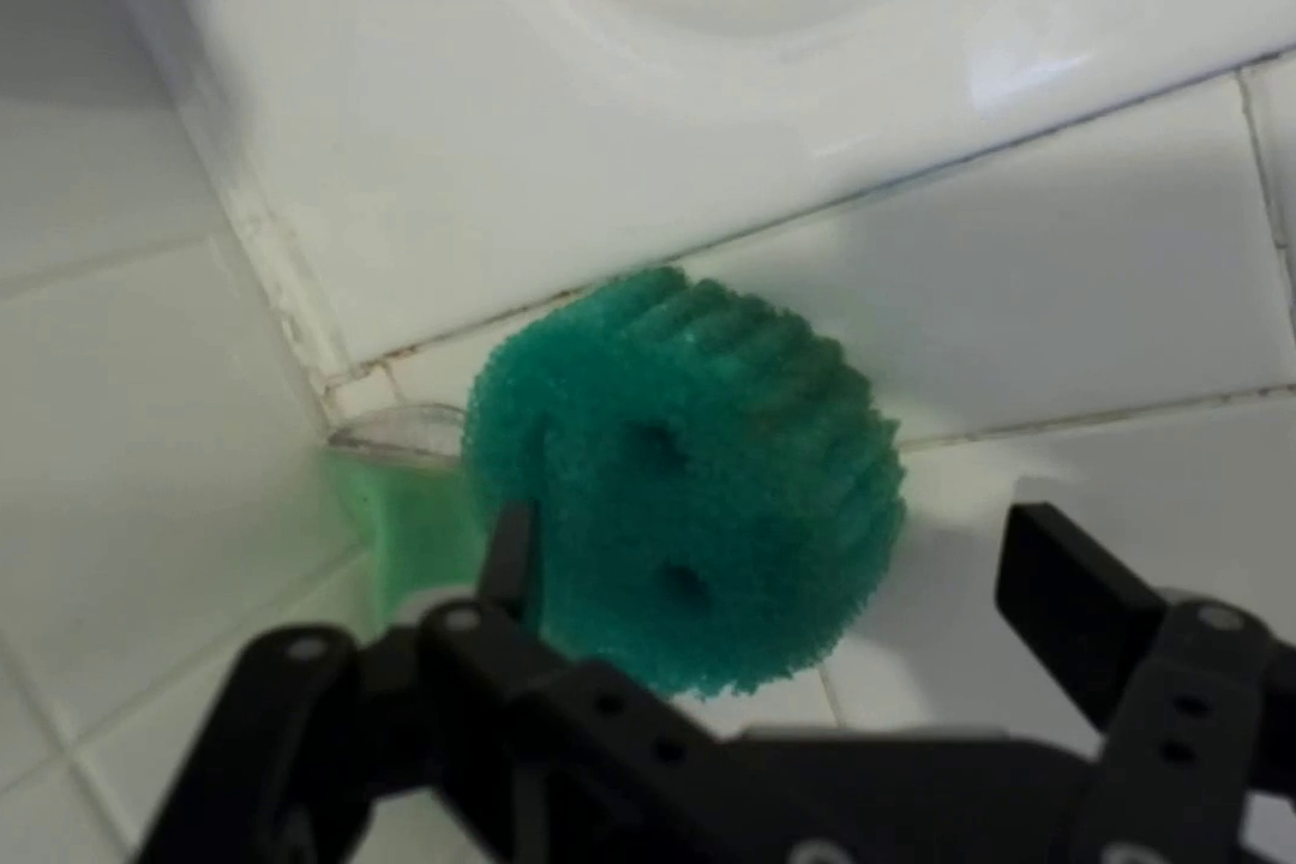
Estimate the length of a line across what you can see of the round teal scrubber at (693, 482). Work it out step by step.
Real span: about 8.9 cm
Endpoints: (588, 294), (798, 670)
Span in pixels = sqrt((798 - 588)^2 + (670 - 294)^2) = 431 px
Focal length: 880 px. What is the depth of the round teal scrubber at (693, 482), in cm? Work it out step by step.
Depth = focal length * real span / span in pixels = 880 * 8.9 / 431 = 18.2 cm
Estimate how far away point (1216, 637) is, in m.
0.11
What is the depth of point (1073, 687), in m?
0.14
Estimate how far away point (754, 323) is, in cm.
18.6
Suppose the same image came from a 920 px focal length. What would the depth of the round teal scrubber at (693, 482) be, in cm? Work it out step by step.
Depth = focal length * real span / span in pixels = 920 * 8.9 / 431 = 19.0 cm
